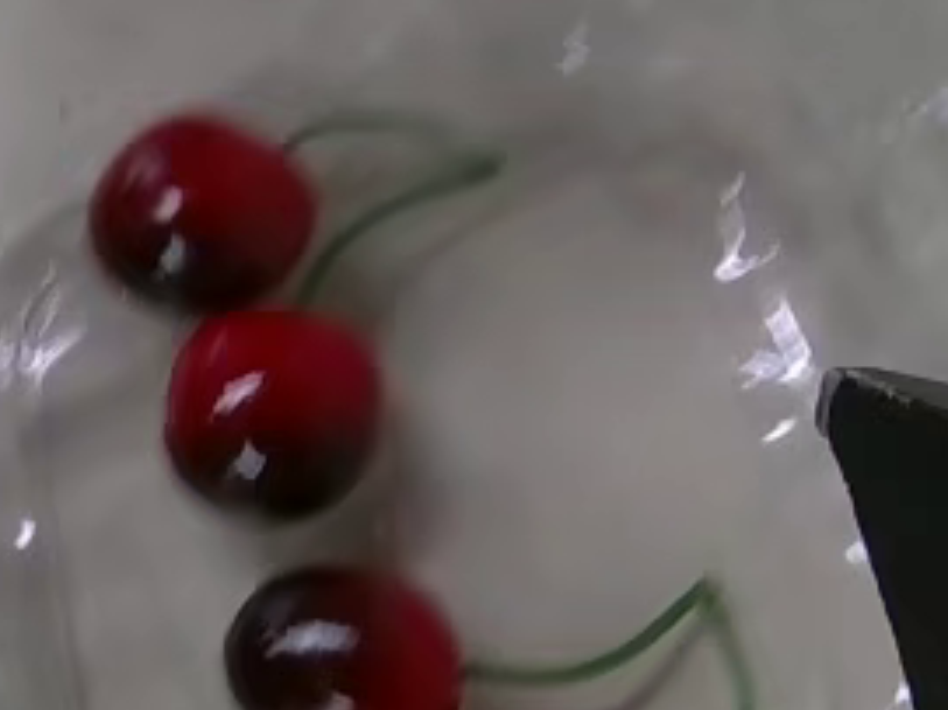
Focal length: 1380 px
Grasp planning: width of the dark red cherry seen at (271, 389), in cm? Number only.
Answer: 2.7
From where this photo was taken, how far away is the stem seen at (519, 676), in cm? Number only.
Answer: 19.1
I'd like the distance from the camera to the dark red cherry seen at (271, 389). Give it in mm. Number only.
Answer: 179
